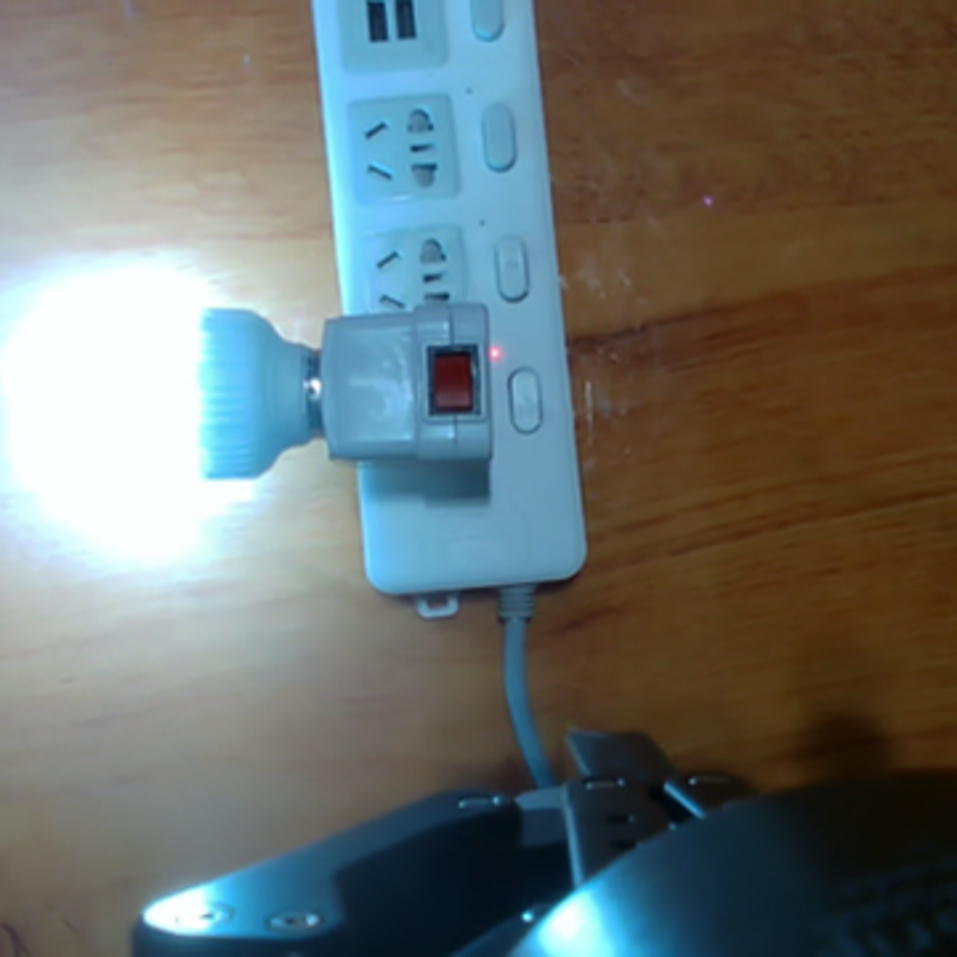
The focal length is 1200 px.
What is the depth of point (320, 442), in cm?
41.1
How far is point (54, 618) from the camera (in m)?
0.410
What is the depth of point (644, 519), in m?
0.407
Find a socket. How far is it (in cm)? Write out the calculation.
Location: (402, 136)
Opposite edges: (353, 153), (456, 145)
Size in pixels = √((456 - 353)² + (153 - 145)²) = 103 px
True size ≈ 3.3 cm
Depth = focal length × true size / size in pixels = 1200 × 3.3 / 103 = 38.4 cm
